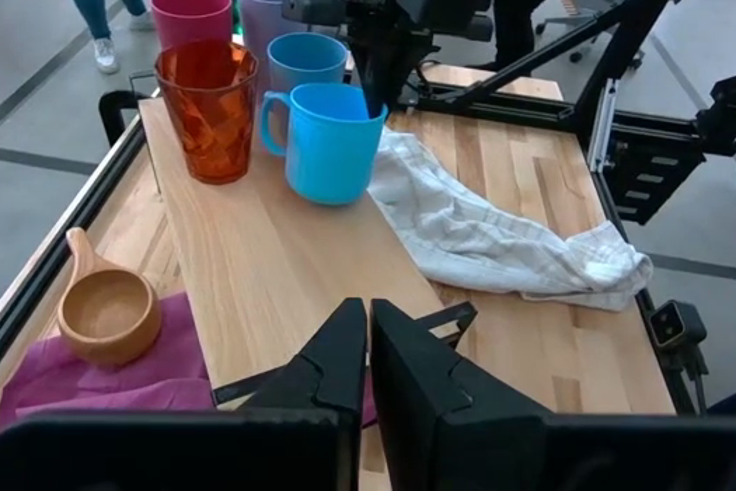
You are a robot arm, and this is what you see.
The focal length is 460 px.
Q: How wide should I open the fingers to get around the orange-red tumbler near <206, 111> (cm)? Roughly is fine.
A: 7 cm.
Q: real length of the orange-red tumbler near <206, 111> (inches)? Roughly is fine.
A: 5 in.
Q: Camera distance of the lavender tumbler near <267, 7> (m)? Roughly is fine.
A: 0.45 m.
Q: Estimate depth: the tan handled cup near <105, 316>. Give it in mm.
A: 485 mm.
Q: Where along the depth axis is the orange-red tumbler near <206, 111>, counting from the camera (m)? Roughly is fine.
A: 0.39 m.
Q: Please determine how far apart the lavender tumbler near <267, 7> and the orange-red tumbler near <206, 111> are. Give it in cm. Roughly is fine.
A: 14 cm.
